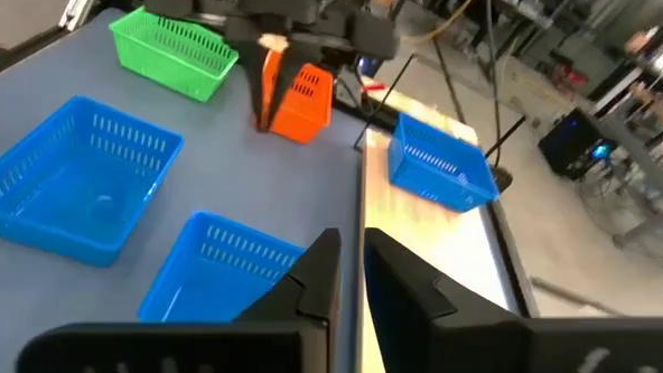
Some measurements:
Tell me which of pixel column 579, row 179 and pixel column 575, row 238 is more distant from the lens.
pixel column 579, row 179
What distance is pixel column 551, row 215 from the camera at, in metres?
around 2.59 m
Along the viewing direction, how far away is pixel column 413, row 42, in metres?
around 3.72 m
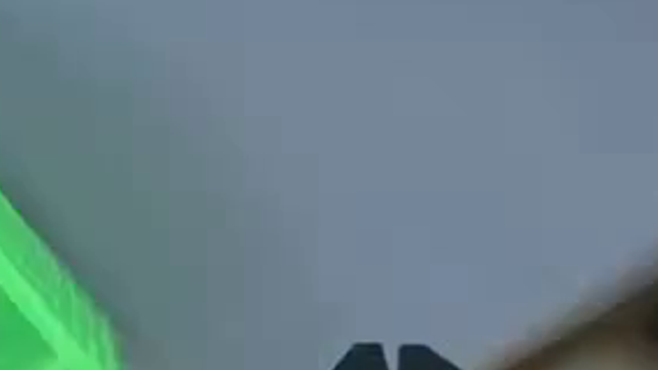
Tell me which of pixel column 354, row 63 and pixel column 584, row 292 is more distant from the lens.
pixel column 584, row 292
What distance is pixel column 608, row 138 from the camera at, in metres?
around 0.23 m
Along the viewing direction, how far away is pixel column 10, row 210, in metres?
around 0.19 m
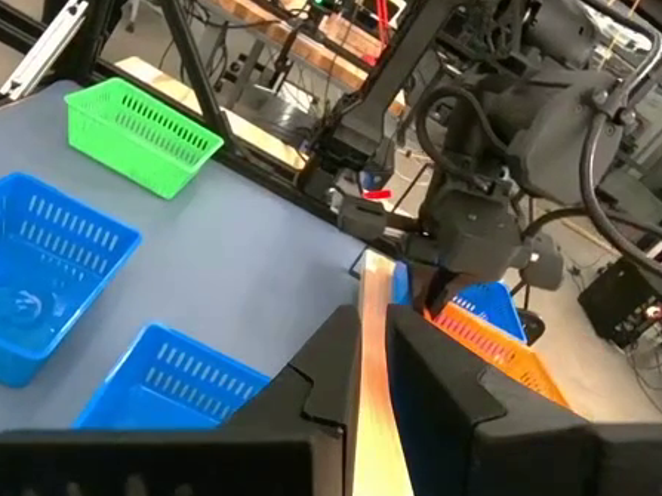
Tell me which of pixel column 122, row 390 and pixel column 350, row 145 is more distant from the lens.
pixel column 350, row 145
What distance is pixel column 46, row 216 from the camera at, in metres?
around 0.40 m
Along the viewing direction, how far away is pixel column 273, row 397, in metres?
around 0.07 m
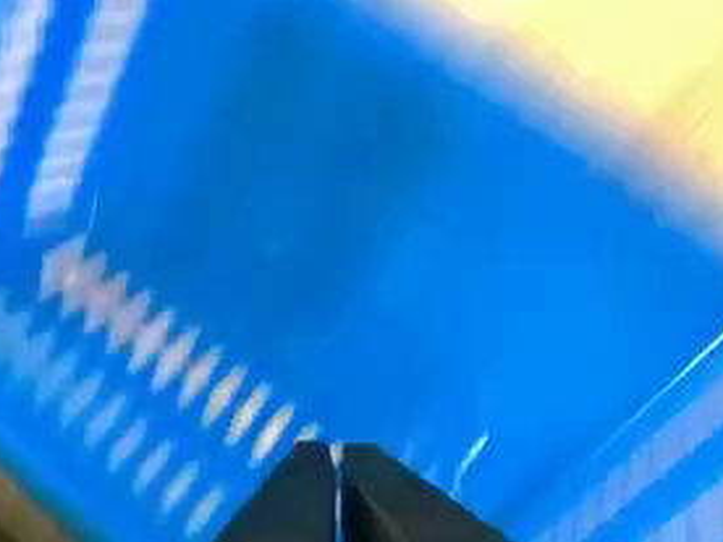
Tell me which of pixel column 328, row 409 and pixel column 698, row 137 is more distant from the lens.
pixel column 328, row 409
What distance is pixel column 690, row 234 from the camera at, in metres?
around 0.16 m
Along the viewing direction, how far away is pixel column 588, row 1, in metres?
around 0.16 m
